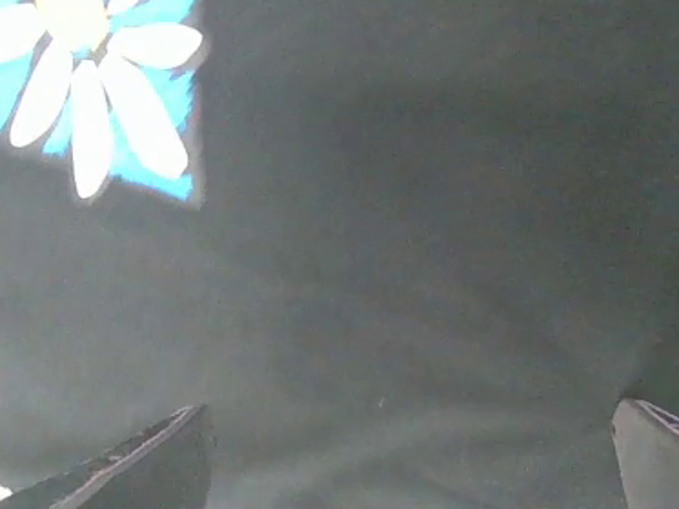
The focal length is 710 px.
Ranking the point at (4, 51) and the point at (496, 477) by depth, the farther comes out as the point at (4, 51).
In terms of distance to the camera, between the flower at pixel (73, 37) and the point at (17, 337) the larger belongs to the point at (17, 337).
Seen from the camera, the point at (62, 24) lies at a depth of 0.170 metres.
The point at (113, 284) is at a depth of 0.186 metres.
